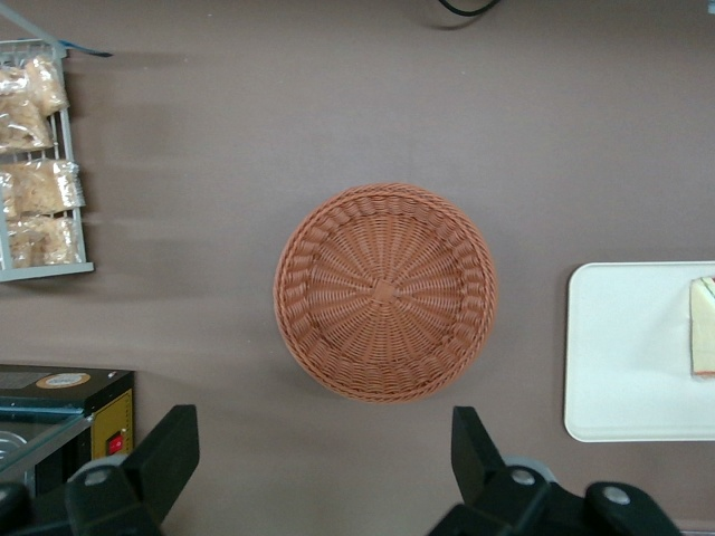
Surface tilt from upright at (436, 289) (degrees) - 89°
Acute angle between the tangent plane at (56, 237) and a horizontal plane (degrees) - 12°
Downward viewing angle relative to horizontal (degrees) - 86°
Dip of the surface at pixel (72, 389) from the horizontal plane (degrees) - 88°
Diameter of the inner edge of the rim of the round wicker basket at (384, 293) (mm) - 275 millimetres
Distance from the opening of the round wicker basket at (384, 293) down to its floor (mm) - 45 millimetres
